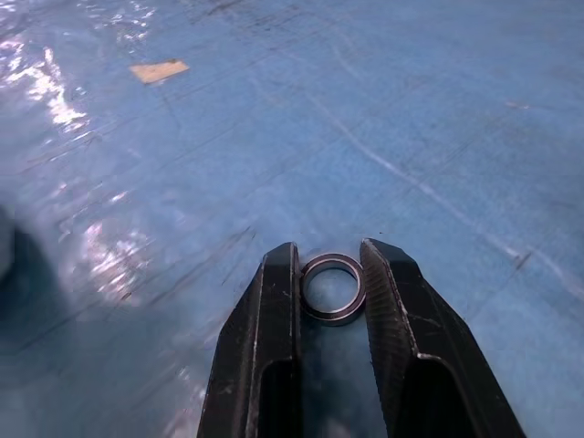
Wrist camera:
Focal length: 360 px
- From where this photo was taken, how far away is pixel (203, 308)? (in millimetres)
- 100 millimetres.
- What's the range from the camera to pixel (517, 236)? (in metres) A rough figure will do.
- 0.11 metres.
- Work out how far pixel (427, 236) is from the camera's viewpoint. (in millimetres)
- 109 millimetres.
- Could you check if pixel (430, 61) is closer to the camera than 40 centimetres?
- Yep.
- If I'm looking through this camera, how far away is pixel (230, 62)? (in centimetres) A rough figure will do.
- 19 centimetres.
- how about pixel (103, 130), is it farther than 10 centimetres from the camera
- Yep.
